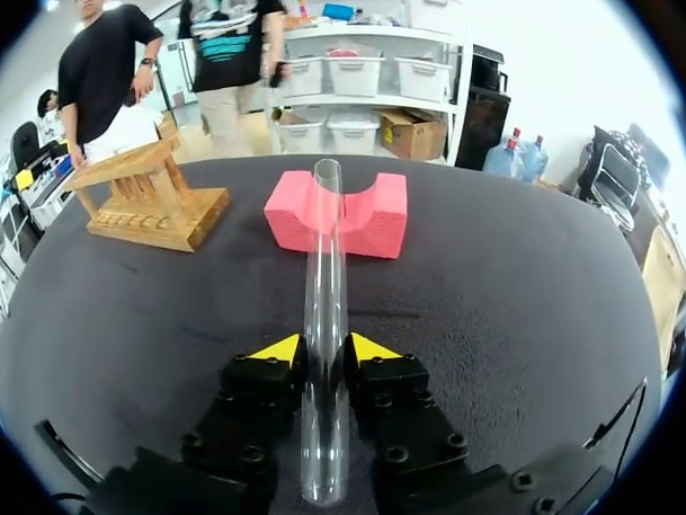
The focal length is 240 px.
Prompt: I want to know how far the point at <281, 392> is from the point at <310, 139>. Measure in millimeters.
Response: ~1521 mm.

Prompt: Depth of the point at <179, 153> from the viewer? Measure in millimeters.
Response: ~2176 mm.

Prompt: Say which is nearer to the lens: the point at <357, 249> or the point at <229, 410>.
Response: The point at <229, 410>.

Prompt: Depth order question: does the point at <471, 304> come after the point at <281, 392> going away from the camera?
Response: Yes.

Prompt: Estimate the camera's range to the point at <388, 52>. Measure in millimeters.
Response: ~1141 mm.

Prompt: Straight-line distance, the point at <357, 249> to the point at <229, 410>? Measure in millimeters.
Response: ~120 mm.

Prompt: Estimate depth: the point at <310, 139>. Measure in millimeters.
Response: ~1356 mm.

